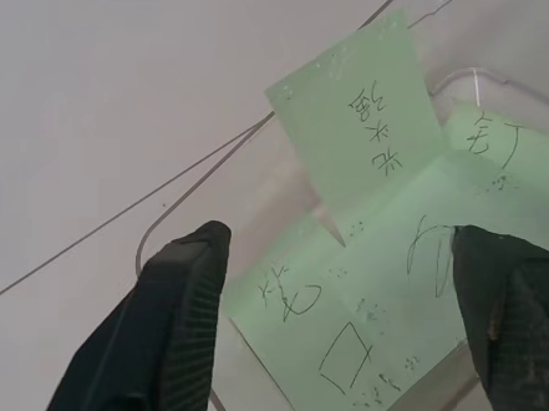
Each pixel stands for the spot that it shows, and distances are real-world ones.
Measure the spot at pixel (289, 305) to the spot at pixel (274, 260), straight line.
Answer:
0.8 inches
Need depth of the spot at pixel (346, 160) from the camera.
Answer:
7.1 inches
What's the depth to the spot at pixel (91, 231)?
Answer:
10.5 inches
